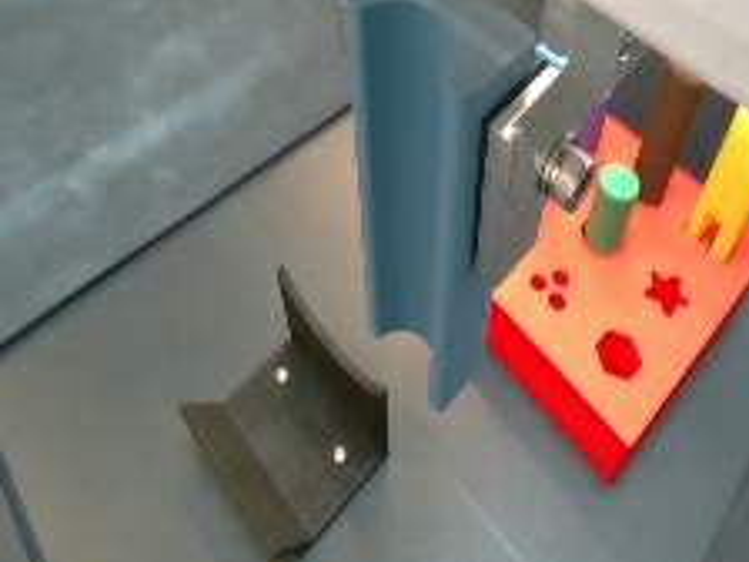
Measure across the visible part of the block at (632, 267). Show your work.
Physical span ≈ 23.1 cm
Opposite edges: (538, 403), (693, 181)
Apparent span = √((693 - 538)² + (403 - 181)²) = 271 px
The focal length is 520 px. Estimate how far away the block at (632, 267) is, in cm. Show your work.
Distance = focal length · physical span / apparent span = 520 · 23.1 / 271 = 44.3 cm
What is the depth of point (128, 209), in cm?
50.3
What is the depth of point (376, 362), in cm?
45.4
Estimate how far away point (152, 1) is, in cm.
52.1
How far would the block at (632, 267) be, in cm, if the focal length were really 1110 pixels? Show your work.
Distance = focal length · physical span / apparent span = 1110 · 23.1 / 271 = 94.6 cm
